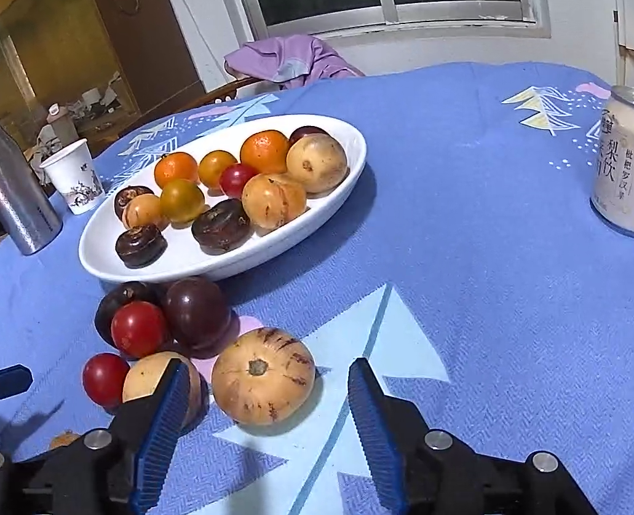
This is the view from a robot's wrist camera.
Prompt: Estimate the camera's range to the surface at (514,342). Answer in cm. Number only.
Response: 16.9

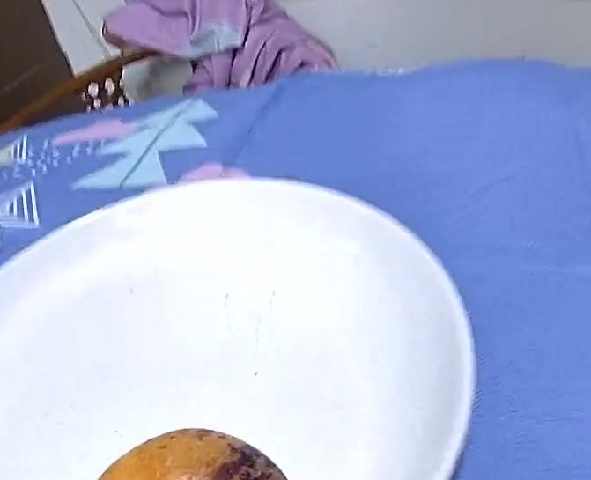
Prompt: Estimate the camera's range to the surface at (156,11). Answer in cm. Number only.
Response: 101.4

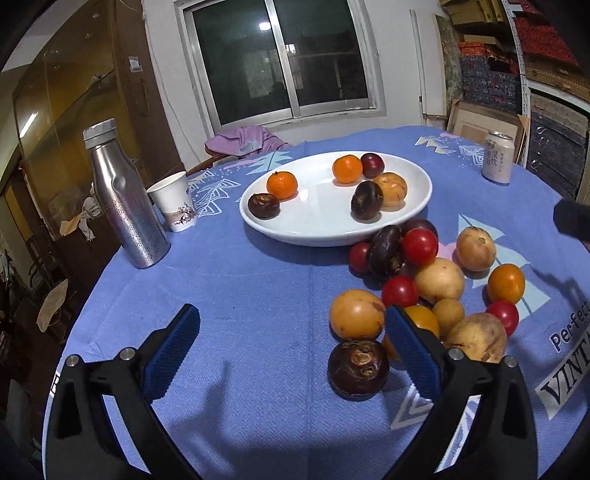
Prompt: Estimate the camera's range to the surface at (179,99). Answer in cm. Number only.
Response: 108.5

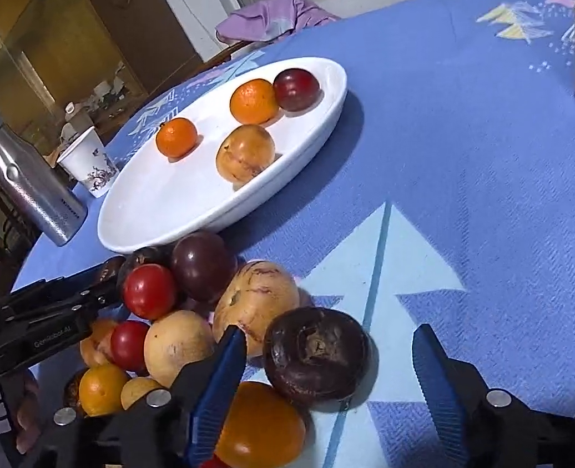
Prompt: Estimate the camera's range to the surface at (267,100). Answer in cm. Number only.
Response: 28.9

